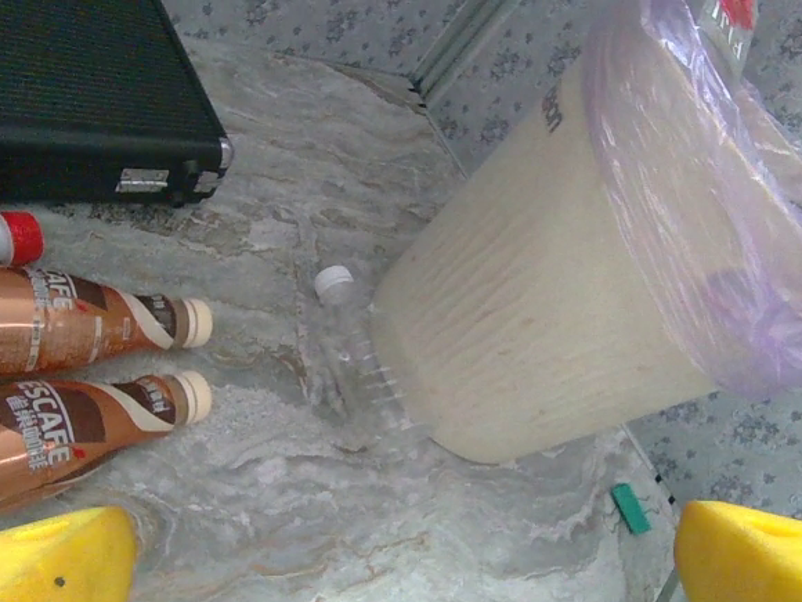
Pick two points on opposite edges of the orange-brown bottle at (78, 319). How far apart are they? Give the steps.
Physical size ≈ 4.8 cm
Edge pixels: (78, 277), (78, 366)
Apparent size = 366 - 277 = 89 px
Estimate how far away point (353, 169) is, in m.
0.58
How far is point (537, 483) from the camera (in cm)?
51.6
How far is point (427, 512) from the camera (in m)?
0.42
